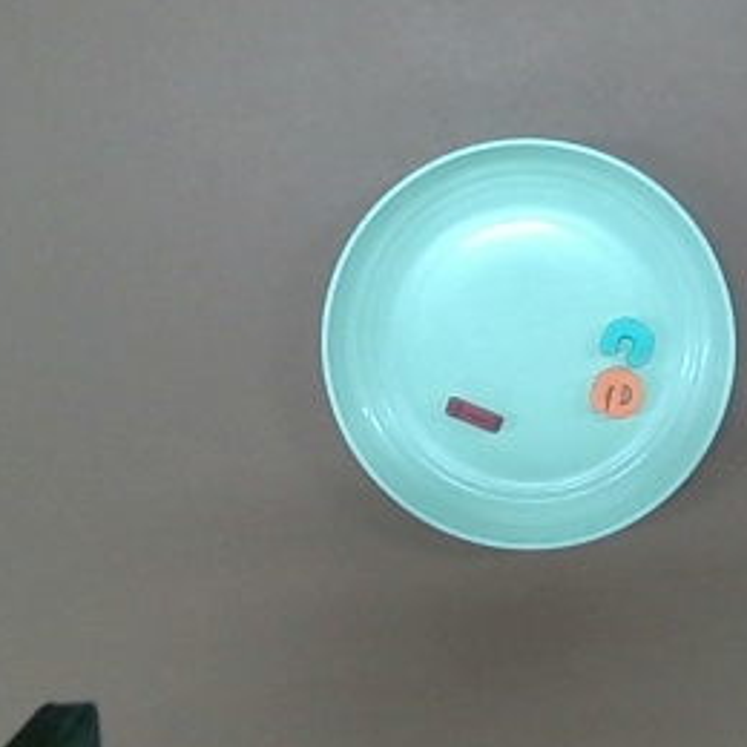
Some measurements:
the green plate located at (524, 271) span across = 19.7 cm.
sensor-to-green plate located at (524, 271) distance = 54.9 cm.
